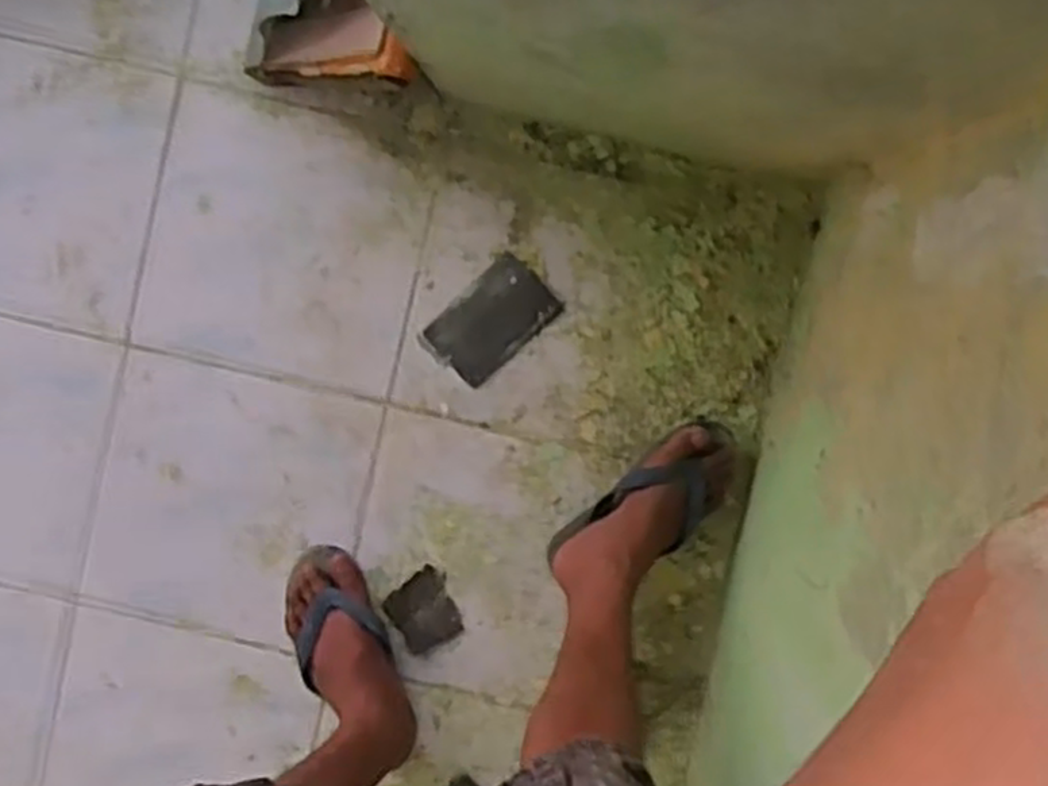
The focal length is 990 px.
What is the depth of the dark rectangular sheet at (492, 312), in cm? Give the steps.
Edge pixels: (446, 365), (538, 275)
Actual size ≈ 14.6 cm
Size in pixels = √((538 - 446)² + (365 - 275)²) = 129 px
Depth = focal length · actual size / size in pixels = 990 · 14.6 / 129 = 112.0 cm
